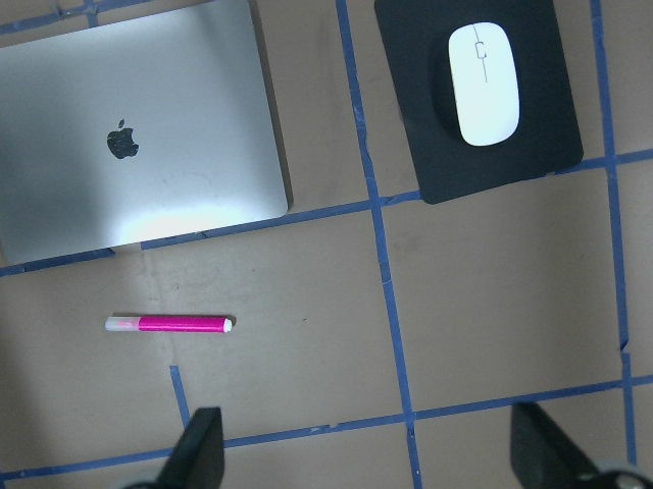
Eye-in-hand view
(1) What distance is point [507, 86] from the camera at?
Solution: About 44.5 centimeters from the camera.
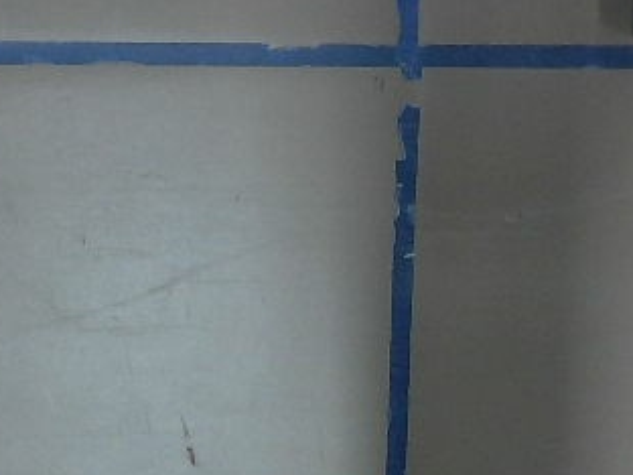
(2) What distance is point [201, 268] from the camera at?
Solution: About 45.1 centimeters from the camera.
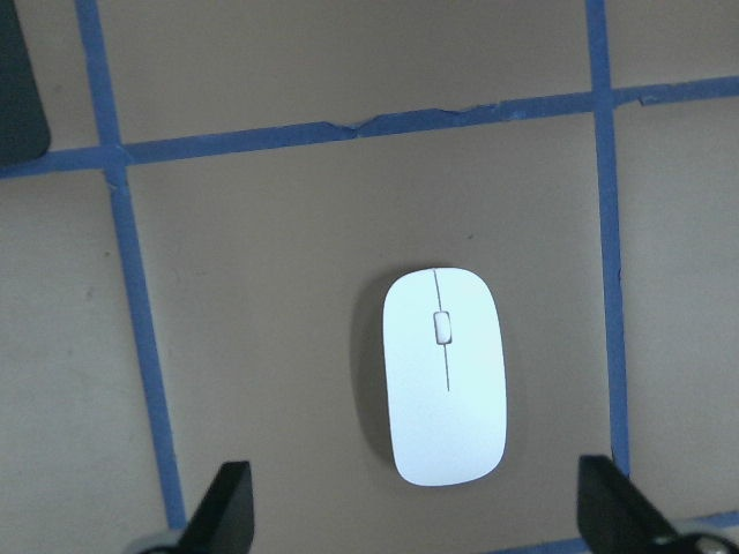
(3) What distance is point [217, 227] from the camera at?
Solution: About 26.3 centimeters from the camera.
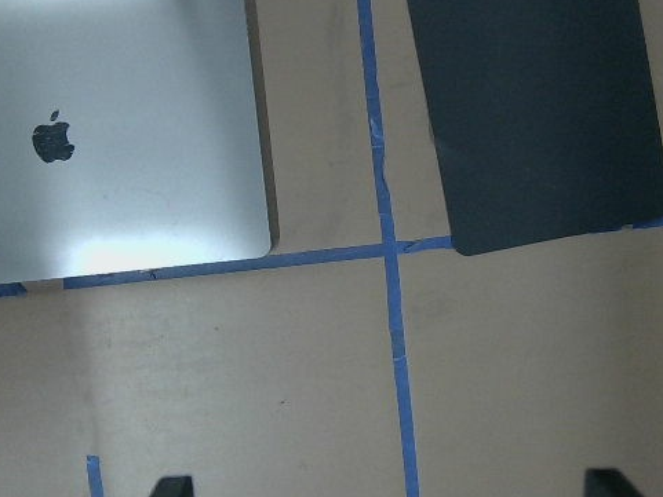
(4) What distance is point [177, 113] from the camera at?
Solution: About 47.8 centimeters from the camera.
